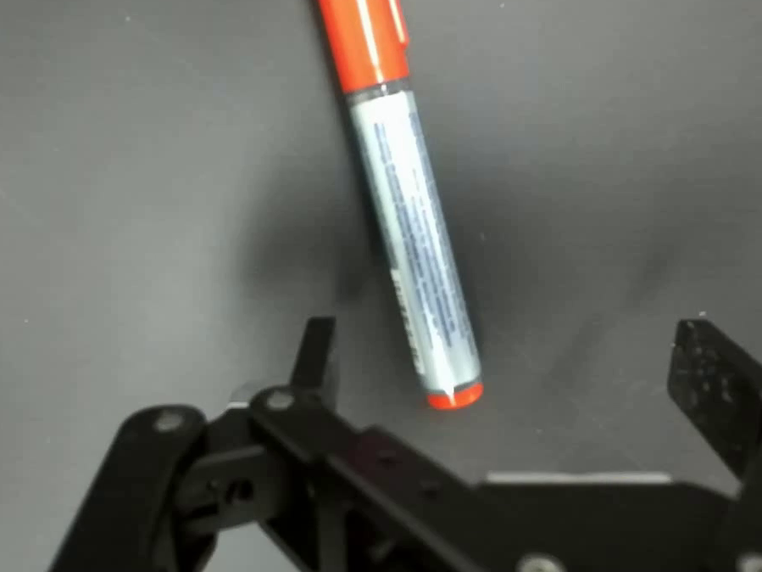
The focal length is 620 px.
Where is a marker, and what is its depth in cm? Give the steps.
Pixel: (406, 231)
Edge pixels: (371, 188), (430, 172)
Apparent size = sqrt((430 - 371)^2 + (188 - 172)^2) = 61 px
True size: about 1.7 cm
Distance = focal length * true size / apparent size = 620 * 1.7 / 61 = 17.3 cm
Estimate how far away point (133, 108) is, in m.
0.17
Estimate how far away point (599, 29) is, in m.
0.18
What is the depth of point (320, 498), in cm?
9.6
